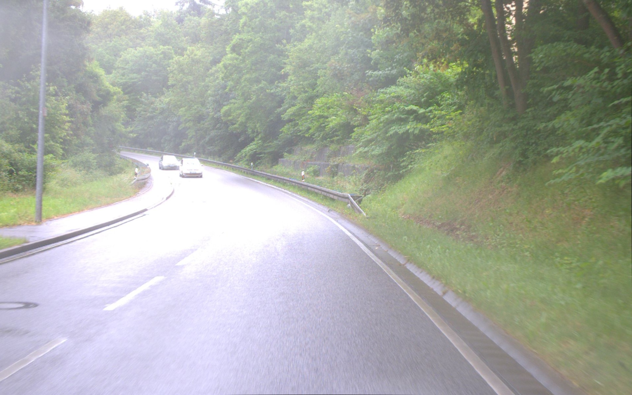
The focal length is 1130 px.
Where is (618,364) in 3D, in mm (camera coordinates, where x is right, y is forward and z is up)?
(2183, 8090, -1216)

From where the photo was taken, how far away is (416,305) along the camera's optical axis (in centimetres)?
1295

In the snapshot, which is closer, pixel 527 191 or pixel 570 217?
pixel 570 217

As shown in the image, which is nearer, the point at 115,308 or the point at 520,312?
the point at 520,312

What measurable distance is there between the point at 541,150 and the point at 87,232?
37.0ft

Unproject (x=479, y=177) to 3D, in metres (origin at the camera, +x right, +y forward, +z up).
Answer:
(4.71, 32.16, 0.45)

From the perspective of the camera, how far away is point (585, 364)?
27.6ft

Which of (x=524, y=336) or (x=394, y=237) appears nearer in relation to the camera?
(x=524, y=336)

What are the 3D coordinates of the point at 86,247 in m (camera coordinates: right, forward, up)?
(-4.45, 22.07, -1.06)

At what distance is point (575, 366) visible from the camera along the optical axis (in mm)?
8496

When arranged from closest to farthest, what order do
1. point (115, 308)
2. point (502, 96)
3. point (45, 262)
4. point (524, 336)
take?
point (524, 336)
point (115, 308)
point (45, 262)
point (502, 96)

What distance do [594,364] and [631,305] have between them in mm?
3476

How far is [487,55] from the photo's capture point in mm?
30848

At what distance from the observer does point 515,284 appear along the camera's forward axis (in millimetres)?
13712

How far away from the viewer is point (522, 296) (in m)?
12.0

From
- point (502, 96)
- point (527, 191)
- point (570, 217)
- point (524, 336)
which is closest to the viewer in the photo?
point (524, 336)

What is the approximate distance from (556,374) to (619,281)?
6227 mm

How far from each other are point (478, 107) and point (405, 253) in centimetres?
1325

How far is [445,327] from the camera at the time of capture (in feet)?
36.9

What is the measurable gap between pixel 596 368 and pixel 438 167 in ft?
102

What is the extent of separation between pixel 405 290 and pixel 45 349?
605cm

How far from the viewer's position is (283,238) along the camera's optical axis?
82.2ft

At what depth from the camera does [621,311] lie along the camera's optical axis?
37.4 ft
